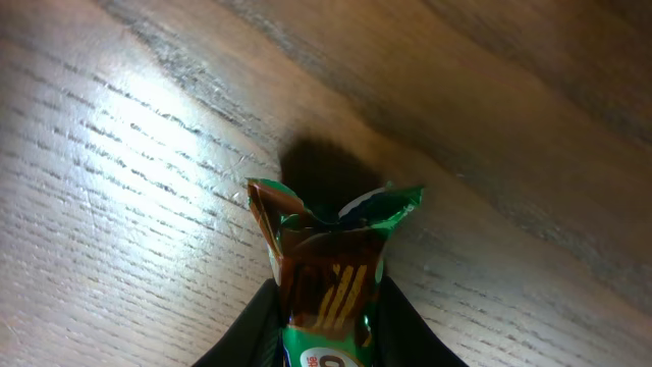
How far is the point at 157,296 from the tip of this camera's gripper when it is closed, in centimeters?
5.2

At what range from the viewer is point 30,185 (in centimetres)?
8.8

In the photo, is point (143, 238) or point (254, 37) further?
point (143, 238)

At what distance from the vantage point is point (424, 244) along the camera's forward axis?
91 mm

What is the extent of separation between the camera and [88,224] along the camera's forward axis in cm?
9.2

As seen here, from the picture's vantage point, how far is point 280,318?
0.080 m

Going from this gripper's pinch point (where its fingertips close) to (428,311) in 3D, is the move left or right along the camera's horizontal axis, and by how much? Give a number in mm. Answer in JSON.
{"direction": "right", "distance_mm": 32}

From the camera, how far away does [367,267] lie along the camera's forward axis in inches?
2.86

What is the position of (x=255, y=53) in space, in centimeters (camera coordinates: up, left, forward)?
(2.8, 1.5, 7.2)

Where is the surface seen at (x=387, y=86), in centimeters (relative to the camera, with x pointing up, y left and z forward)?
(2.1, -1.4, 7.3)

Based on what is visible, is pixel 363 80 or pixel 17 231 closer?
pixel 363 80

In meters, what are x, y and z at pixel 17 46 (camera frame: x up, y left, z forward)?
(0.030, 0.068, 0.073)

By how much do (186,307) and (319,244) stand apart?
0.059m

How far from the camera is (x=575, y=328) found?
10.2 centimetres

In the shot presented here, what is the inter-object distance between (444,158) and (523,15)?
33 mm

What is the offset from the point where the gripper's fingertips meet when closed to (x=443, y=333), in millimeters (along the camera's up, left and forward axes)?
(-14, -39, 10)

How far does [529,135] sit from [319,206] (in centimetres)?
5.3

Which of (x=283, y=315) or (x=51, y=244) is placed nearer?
(x=283, y=315)

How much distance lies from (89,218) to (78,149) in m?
0.021

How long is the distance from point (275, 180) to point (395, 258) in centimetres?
4.1

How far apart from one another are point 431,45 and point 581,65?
0.107 ft

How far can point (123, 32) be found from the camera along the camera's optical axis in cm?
7.1

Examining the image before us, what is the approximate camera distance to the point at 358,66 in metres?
0.072

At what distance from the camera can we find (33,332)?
0.112 m
